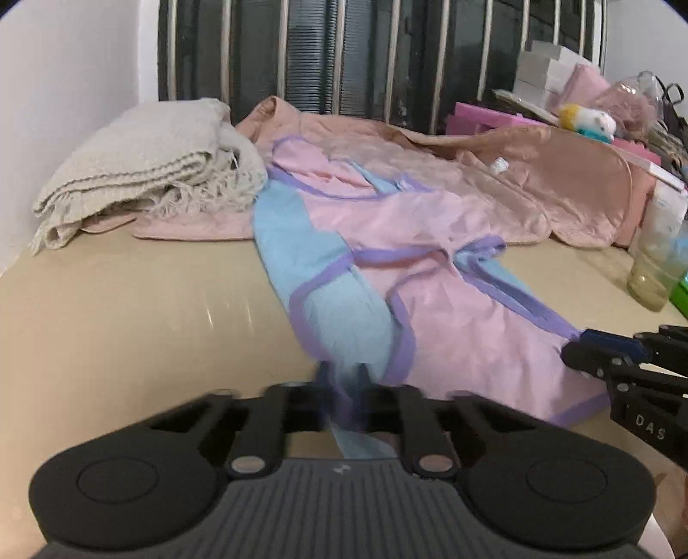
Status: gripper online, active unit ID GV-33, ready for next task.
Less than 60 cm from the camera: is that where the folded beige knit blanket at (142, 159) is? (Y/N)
Y
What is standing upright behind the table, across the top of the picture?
A row of metal bars
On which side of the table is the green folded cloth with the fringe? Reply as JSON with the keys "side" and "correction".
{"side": "left", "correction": "The folded cloth with the fringe is beige, not green."}
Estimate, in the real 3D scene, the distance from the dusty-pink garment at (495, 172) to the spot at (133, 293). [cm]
Approximately 53.2 cm
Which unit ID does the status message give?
GV-33
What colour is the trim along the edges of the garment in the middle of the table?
The trim is purple.
